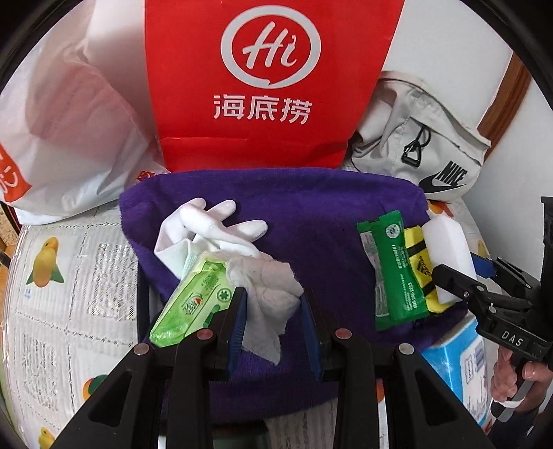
camera distance: the spot at (193, 120) less than the spot at (293, 381)?
No.
How far into the scene is the spot at (367, 163), counting from the camera? Use inches. A rough figure will do.
11
Please tell me the depth of the spot at (204, 247) as seen from the camera. Use inches. A rough figure will do.
6
please estimate depth for the spot at (299, 129)
Use inches. A rough figure will do.
8
Please report the distance between the lens and the spot at (361, 127). Use inches. A rough figure will do.
9
Checking: how far is the spot at (361, 127) from the spot at (323, 135)? Use inches. A rough figure will do.
3
Depth estimate for the spot at (323, 135), please. Use inches. A rough figure will do.
8
distance the spot at (367, 163) and the spot at (293, 381)
Use inches. A rough figure will do.
12
